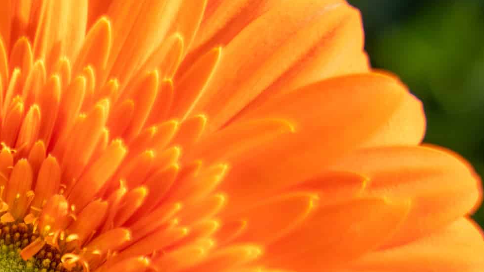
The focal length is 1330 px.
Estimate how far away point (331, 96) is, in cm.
12.4
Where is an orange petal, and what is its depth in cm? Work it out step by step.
Pixel: (312, 133)
Edges: (227, 187), (395, 80)
Apparent span = sqrt((395 - 227)^2 + (187 - 80)^2) = 199 px
True span ≈ 1.9 cm
Distance = focal length * true span / apparent span = 1330 * 1.9 / 199 = 12.7 cm
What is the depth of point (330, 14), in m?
0.13
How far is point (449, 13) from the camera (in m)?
0.19
